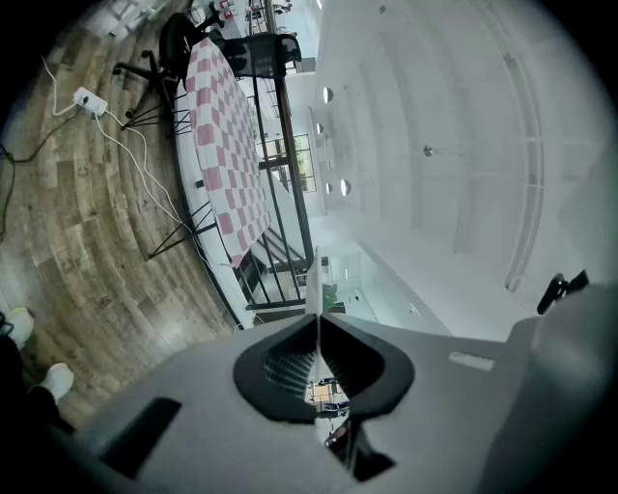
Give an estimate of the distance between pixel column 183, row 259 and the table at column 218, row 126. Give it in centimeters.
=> 113.7
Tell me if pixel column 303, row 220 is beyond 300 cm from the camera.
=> No.
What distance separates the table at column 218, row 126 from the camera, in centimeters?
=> 48.5
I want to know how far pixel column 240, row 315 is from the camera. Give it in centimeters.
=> 164.6
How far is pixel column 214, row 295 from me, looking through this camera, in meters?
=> 1.396
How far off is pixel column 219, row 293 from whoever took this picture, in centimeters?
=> 146.1
